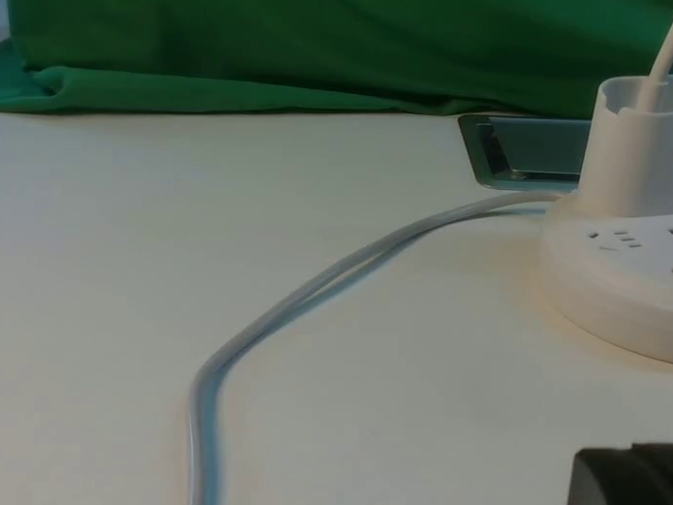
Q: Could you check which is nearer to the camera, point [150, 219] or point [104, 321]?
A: point [104, 321]
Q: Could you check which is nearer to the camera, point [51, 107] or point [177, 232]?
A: point [177, 232]
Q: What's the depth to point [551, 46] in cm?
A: 64.4 centimetres
